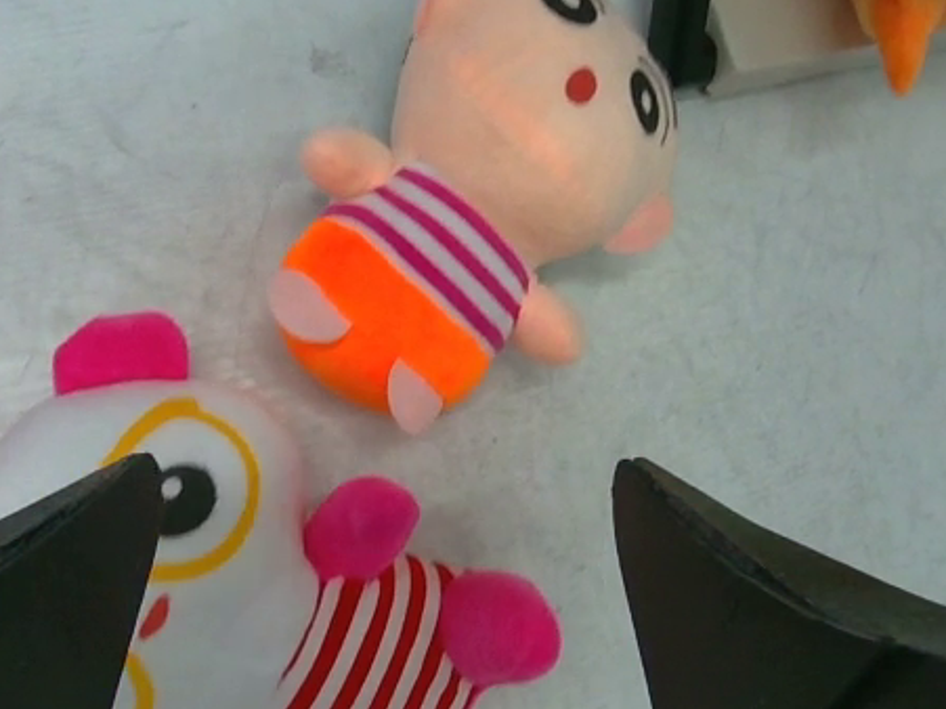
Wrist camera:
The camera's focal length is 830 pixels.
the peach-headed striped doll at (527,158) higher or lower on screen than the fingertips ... Higher.
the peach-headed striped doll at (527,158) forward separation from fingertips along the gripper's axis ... 14.1 cm.
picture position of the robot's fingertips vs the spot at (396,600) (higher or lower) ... Higher.
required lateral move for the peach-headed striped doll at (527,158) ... Right.
